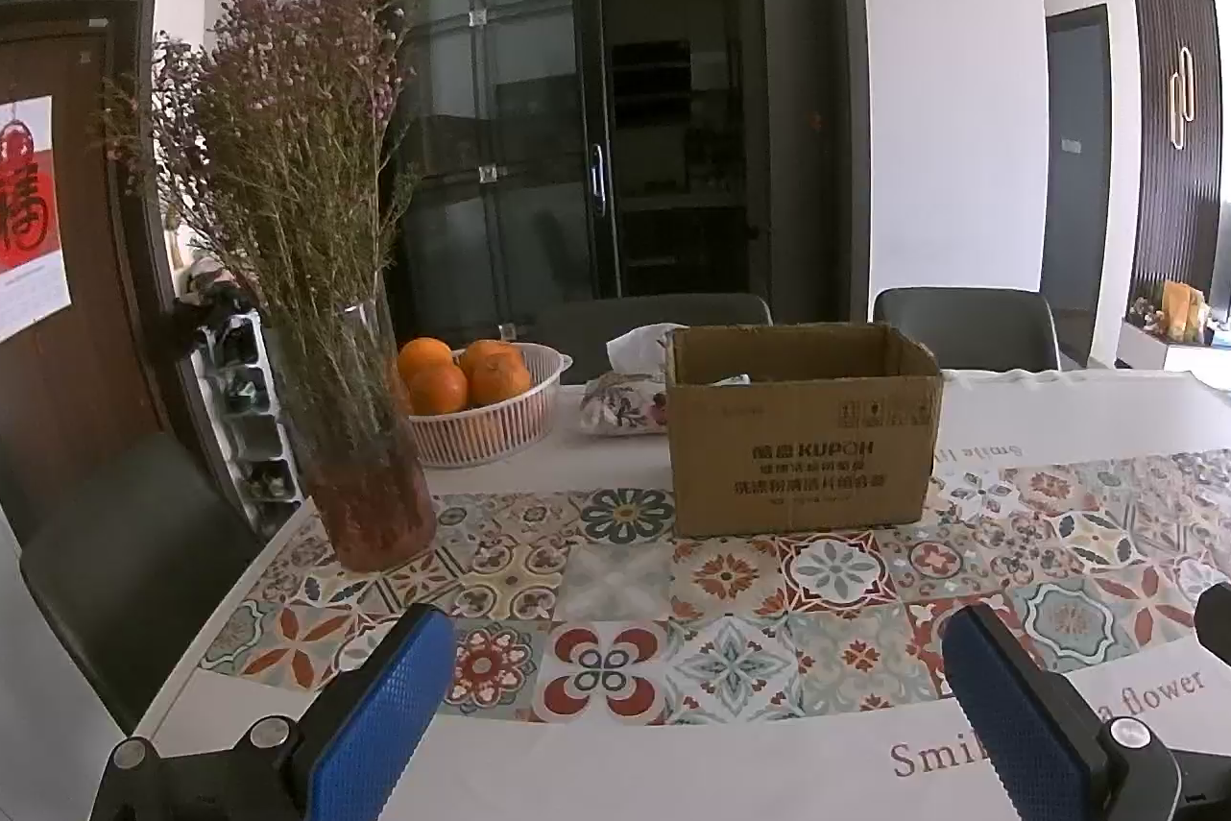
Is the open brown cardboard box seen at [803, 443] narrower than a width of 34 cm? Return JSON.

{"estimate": true}

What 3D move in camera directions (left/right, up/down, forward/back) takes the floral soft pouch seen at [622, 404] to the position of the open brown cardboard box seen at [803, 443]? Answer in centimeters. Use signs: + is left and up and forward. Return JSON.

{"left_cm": -17.6, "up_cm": -4.5, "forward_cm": -21.3}

